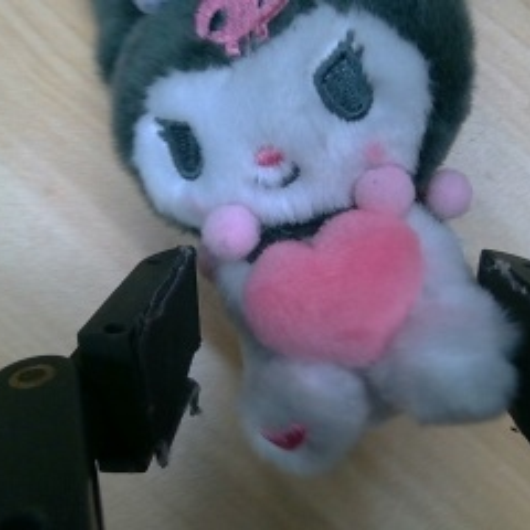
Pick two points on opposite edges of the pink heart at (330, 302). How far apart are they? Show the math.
Actual size: about 2.8 cm
Edges: (322, 359), (344, 213)
Size in pixels = sqrt((344 - 322)^2 + (359 - 213)^2) = 148 px
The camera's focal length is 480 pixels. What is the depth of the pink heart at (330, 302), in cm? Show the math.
Depth = focal length * actual size / size in pixels = 480 * 2.8 / 148 = 9.1 cm
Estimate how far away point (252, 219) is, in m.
0.097
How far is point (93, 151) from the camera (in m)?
0.128
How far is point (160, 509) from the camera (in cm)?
13.1
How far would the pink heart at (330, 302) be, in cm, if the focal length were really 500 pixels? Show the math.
Depth = focal length * actual size / size in pixels = 500 * 2.8 / 148 = 9.5 cm
